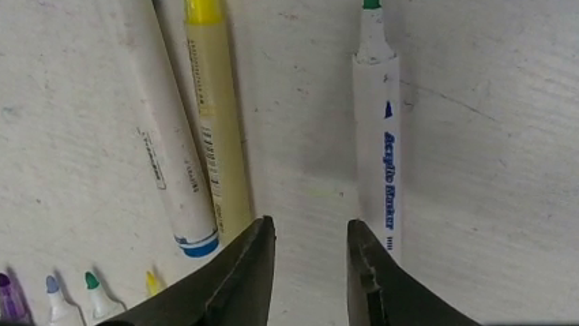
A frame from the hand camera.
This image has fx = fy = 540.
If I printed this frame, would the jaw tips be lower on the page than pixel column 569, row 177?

Yes

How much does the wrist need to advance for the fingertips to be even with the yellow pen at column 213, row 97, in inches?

1.3 inches

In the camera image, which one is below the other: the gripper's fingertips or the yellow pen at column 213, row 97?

The gripper's fingertips

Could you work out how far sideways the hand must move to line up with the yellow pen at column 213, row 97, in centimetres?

Left 2.8 centimetres

